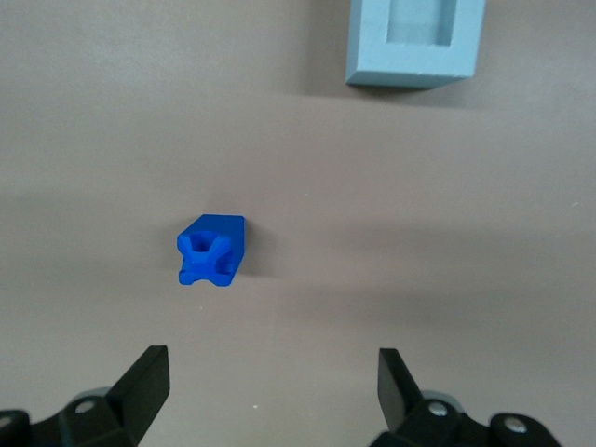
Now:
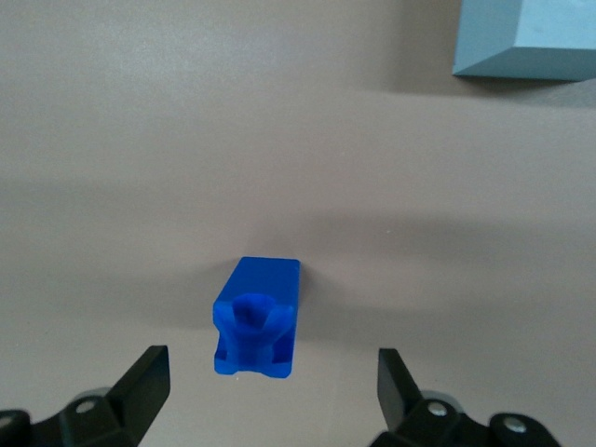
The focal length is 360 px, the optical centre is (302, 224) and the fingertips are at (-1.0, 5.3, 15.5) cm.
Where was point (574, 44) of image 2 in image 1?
[391, 70]
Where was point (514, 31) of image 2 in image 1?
[356, 61]
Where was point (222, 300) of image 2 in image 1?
[183, 234]
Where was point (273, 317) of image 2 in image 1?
[216, 242]
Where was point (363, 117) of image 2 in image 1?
[285, 113]
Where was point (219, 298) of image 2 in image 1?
[181, 233]
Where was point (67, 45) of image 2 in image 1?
[72, 60]
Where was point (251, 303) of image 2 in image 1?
[204, 238]
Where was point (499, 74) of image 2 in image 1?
[373, 83]
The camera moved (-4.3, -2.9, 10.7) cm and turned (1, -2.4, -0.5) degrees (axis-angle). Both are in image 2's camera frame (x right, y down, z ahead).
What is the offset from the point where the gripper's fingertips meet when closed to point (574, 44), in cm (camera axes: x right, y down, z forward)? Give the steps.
Match in image 1: (391, 70)
Lens distortion: small
Corrected for the turn = (391, 70) rotated by (-1, 2.4, 0.5) degrees = (408, 77)
Disparity in x = 408 - 574 = -166 px
Pixels from centre = 408 - 302 = 106 px
Depth = (focal length * move right - pixels from centre * move ahead) / disparity = (360 * (-4.3) - 106 * 10.7) / (-166) = (-1548 - 1134.2) / (-166) = -2682.2 / (-166) = 16.2 cm
Right of the camera = (x - centre x) * depth / focal length = (574 - 302) * 16.2 / 360 = 12.2 cm
Down from the camera = (y - centre y) * depth / focal length = (44 - 224) * 16.2 / 360 = -8.1 cm
From the fingertips = (right, down, depth) - fingertips = (12.2, -8.1, 16.2) - (-1.0, 5.3, 15.5) = (13.2, -13.4, 0.7) cm
Between the fingers? no
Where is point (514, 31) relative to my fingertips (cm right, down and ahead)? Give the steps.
Match in image 1: (356, 61)
Lens distortion: small
Corrected for the turn = (356, 61) rotated by (-1, 2.4, 0.5) degrees = (372, 68)
Disparity in x = 372 - 514 = -142 px
Pixels from centre = 372 - 302 = 70 px
Depth = (focal length * move right - pixels from centre * move ahead) / disparity = (360 * (-4.3) - 70 * 10.7) / (-142) = (-1548 - 749) / (-142) = -2297 / (-142) = 16.2 cm
Right of the camera ≈ 9.7 cm
Down from the camera ≈ -8.8 cm
From the fingertips = (right, down, depth) - fingertips = (9.7, -8.8, 16.2) - (-1.0, 5.3, 15.5) = (10.7, -14.1, 0.7) cm
Between the fingers? no
